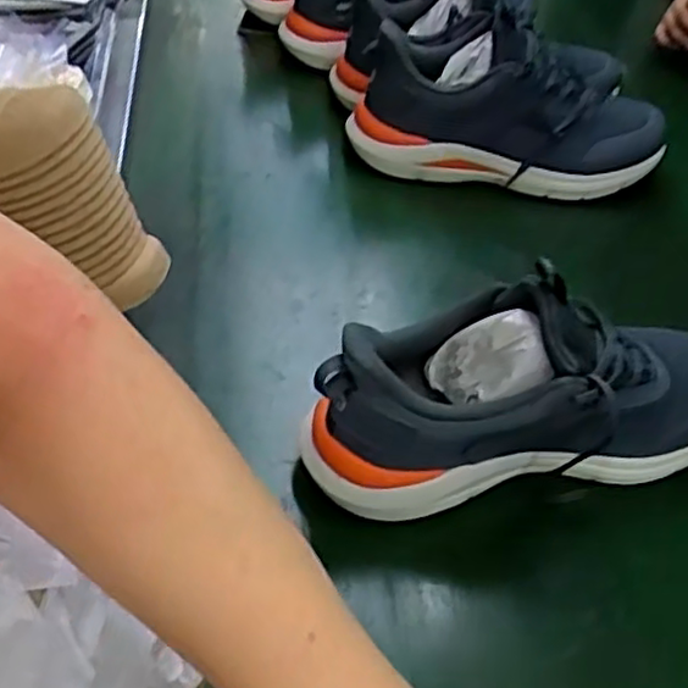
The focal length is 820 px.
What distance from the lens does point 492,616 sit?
1.735ft

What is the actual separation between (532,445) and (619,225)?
0.40 meters

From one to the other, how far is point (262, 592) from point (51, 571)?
0.11 meters

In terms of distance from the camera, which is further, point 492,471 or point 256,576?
point 492,471

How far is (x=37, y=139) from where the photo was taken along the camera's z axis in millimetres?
497

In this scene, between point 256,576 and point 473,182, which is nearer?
point 256,576

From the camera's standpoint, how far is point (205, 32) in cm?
103.2

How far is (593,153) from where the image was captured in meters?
0.84

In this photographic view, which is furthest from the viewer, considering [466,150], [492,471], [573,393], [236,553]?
[466,150]

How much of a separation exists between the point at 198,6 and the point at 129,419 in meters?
0.96

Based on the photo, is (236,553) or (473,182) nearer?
(236,553)

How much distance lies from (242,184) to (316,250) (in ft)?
0.42

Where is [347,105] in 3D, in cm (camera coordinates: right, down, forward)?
(0.3, -26.4, 90.6)

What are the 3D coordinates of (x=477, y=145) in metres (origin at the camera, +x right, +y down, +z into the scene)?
(0.131, -0.195, 0.809)

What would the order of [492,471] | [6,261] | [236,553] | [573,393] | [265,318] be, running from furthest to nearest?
[265,318]
[492,471]
[573,393]
[236,553]
[6,261]

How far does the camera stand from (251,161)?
2.740ft

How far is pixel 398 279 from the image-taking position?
28.85 inches

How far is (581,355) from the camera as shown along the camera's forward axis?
0.48 metres

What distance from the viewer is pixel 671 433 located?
57.6cm

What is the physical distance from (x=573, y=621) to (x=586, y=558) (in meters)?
0.05

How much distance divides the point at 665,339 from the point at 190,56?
68.5cm

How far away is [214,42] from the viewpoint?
39.97 inches

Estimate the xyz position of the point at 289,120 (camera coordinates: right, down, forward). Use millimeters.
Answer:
(-61, -249, 910)
